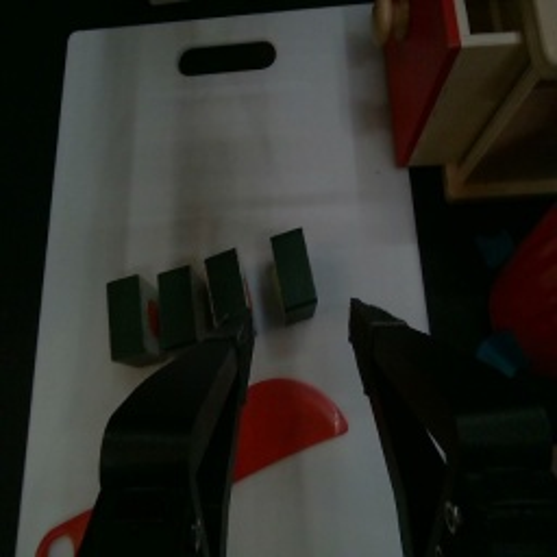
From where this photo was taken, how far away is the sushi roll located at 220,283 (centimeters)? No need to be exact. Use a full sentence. The range from the camera to the sushi roll located at 220,283 is 20cm.
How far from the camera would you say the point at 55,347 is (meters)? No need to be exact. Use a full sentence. The distance from the camera to the point at 55,347 is 0.23m.
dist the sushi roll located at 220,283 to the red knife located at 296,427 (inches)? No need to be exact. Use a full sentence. The sushi roll located at 220,283 and the red knife located at 296,427 are 3in apart.
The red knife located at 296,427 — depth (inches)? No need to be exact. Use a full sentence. In camera coordinates, the red knife located at 296,427 has a depth of 8in.
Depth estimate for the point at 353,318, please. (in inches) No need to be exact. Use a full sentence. The point at 353,318 is at a depth of 5in.
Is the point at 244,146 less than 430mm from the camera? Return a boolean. true
